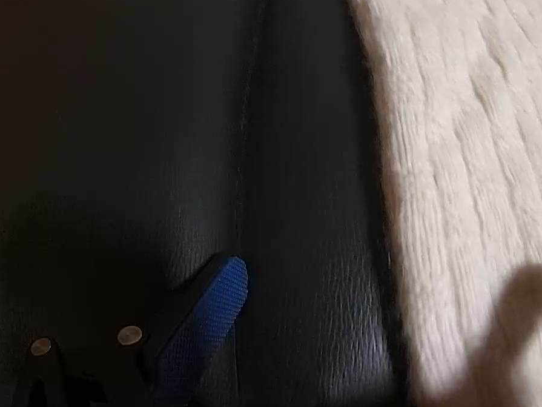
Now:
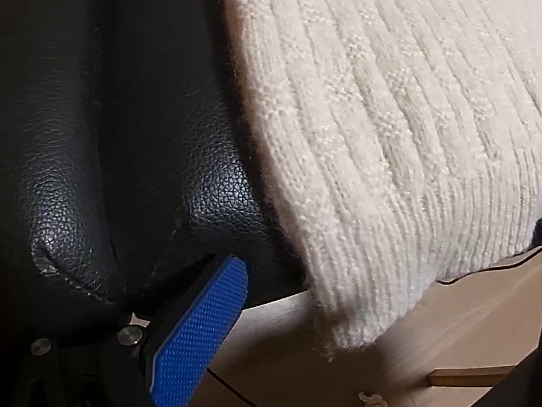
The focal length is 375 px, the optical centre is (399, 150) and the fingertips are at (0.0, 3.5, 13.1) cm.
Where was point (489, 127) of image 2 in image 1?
out of view
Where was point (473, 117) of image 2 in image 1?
out of view
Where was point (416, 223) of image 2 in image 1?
out of view
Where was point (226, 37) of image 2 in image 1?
[382, 212]
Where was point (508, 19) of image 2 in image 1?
out of view
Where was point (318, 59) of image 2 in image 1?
[486, 240]
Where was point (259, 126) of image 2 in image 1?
[411, 330]
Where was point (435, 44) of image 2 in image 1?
out of view
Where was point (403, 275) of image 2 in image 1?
out of view
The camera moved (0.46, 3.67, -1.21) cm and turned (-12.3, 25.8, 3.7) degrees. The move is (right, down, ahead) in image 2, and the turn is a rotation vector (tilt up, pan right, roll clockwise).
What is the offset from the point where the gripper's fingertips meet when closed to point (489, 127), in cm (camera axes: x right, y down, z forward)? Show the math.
Same point in image 1: out of view, so can't triangulate
Estimated depth ≈ 18.2 cm
Right of the camera = (x - centre x) × depth / focal length = (489 - 399) × 18.2 / 375 = 4.4 cm
Down from the camera = (y - centre y) × depth / focal length = (127 - 150) × 18.2 / 375 = -1.1 cm
Offset = (right, down, depth) - fingertips = (4.4, -1.1, 18.2) - (0.0, 3.5, 13.1) = (4.4, -4.6, 5.1) cm
Between the fingers? no
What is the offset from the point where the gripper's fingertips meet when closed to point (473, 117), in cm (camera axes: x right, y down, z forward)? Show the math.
Same point in image 1: out of view, so can't triangulate
Estimated depth ≈ 17.7 cm
Right of the camera = (x - centre x) × depth / focal length = (473 - 399) × 17.7 / 375 = 3.5 cm
Down from the camera = (y - centre y) × depth / focal length = (117 - 150) × 17.7 / 375 = -1.6 cm
Offset = (right, down, depth) - fingertips = (3.5, -1.6, 17.7) - (0.0, 3.5, 13.1) = (3.5, -5.1, 4.6) cm
Between the fingers? no
